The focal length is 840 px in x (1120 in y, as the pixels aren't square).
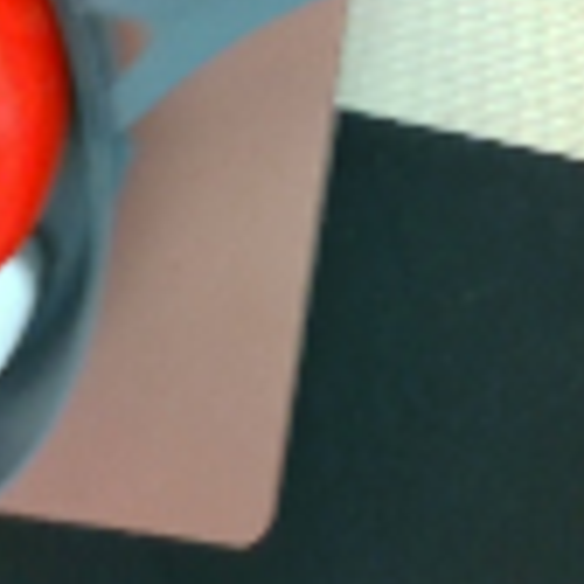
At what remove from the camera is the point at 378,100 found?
8.78 inches

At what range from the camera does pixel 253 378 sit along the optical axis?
0.228 metres

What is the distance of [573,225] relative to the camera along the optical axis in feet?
0.792

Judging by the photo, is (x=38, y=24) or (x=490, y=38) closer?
(x=38, y=24)

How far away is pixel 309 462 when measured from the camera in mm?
257

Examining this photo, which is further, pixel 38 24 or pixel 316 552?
pixel 316 552

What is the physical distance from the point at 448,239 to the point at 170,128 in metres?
0.083

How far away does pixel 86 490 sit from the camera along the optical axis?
9.27 inches

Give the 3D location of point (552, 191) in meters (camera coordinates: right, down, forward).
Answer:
(0.071, -0.021, 0.237)

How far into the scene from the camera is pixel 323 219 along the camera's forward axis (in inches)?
9.16

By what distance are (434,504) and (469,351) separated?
0.132ft

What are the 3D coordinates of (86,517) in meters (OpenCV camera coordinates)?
(-0.058, 0.048, 0.239)

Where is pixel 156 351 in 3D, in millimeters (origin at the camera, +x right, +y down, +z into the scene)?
(-36, 12, 224)

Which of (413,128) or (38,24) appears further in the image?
(413,128)

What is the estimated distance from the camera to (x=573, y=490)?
27.1cm

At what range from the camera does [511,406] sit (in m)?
0.259

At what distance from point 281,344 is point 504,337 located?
0.069m

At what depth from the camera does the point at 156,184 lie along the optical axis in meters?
0.210

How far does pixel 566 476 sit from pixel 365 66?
0.119 meters

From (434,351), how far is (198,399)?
70mm
